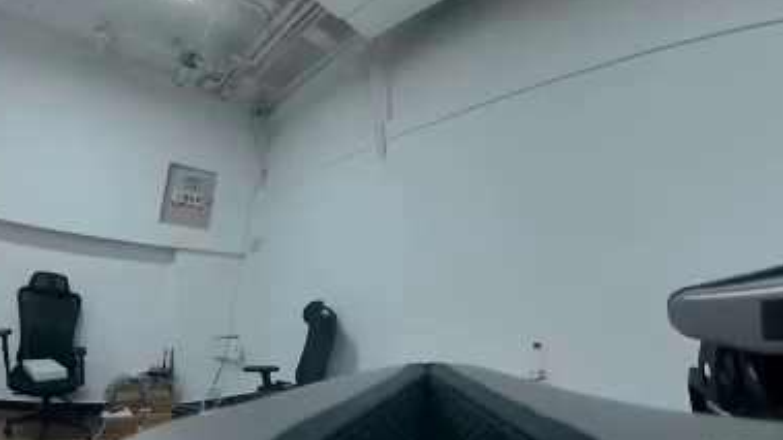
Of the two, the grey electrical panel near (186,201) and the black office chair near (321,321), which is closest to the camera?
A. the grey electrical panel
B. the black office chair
B.

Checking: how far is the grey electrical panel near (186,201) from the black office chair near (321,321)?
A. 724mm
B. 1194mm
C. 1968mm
C.

